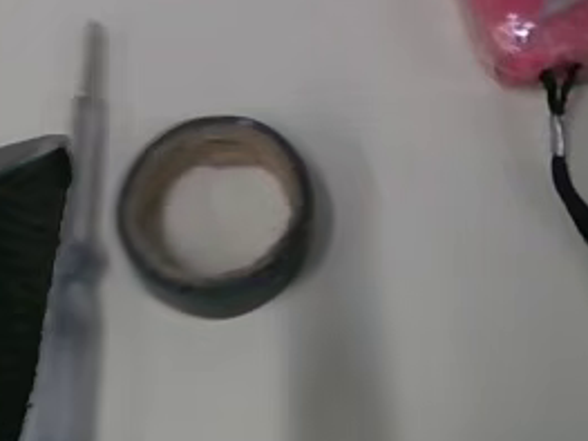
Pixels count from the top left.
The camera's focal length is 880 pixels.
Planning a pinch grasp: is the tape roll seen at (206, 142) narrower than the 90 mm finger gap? Yes.
